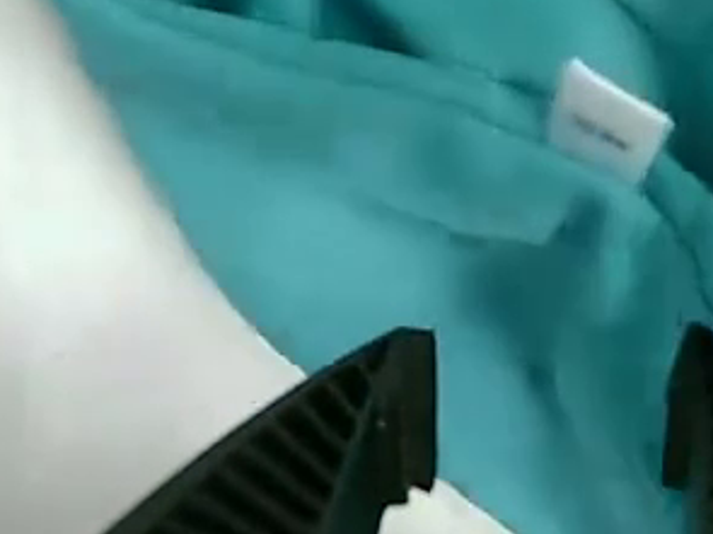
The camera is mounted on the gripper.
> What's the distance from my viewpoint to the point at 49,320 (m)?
It's roughly 0.223 m from the lens.
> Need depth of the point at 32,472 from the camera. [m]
0.243 m from the camera.
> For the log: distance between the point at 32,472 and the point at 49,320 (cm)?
Around 3.9 cm.
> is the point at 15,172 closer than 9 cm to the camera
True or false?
false
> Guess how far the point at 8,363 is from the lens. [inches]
Around 9.0 in.
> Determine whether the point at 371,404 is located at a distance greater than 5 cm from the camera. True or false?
true
